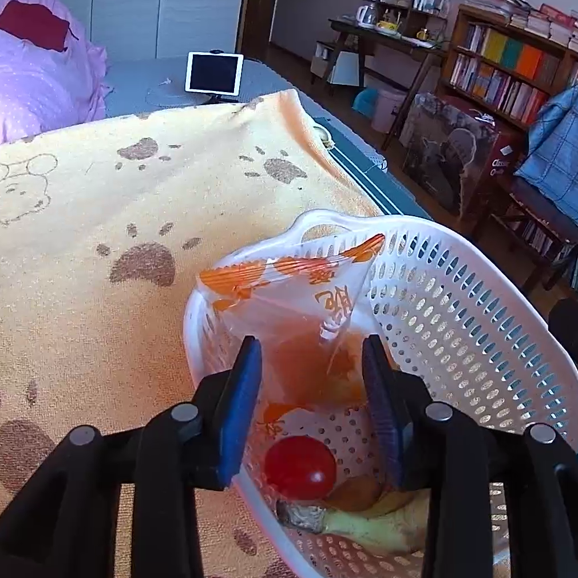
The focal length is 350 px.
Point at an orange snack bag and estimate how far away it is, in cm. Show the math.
Location: (297, 305)
Edges: (290, 256), (320, 409)
Apparent size = √((320 - 290)² + (409 - 256)²) = 156 px
Actual size ≈ 6.3 cm
Depth = focal length × actual size / apparent size = 350 × 6.3 / 156 = 14.1 cm
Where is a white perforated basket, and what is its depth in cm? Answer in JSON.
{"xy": [459, 328], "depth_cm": 20.0}
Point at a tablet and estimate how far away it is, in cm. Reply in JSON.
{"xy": [211, 72], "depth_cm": 120.7}
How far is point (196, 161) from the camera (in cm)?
31.2
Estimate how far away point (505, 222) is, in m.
1.52
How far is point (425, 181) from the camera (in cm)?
190.8
